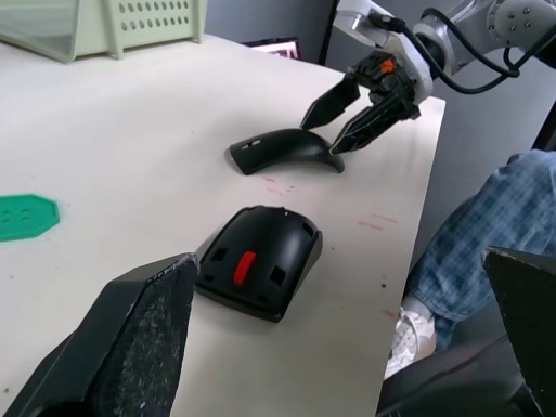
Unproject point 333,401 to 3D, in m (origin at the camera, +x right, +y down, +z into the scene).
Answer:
(0.026, 0.090, 0.195)

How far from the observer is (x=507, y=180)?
844 mm

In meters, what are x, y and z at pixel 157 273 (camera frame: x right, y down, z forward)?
(-0.023, 0.012, 0.082)

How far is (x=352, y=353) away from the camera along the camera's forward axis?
0.22 meters

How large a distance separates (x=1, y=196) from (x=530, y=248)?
89.8 centimetres

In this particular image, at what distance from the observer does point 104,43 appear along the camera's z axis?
578 mm

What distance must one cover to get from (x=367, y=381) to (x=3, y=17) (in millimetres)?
764

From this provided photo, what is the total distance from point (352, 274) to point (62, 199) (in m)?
0.20

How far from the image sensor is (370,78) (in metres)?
0.40

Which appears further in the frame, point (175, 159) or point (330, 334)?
point (175, 159)

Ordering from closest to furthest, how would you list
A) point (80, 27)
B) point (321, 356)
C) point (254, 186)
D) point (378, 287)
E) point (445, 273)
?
point (321, 356) < point (378, 287) < point (254, 186) < point (80, 27) < point (445, 273)

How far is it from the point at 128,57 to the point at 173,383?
23.97 inches

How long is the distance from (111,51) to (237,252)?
0.47 m

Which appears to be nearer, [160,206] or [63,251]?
[63,251]

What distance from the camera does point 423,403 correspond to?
425 mm

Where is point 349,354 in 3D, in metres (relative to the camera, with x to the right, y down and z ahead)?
(0.038, 0.077, 0.221)

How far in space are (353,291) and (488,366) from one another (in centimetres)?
21.3

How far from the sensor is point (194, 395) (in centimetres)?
18.8

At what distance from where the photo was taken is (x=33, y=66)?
520 mm

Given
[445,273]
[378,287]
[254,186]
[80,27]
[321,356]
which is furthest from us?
[445,273]

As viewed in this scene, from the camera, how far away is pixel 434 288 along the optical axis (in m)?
0.93

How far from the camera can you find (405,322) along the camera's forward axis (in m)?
0.92

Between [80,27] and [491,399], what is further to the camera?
[80,27]
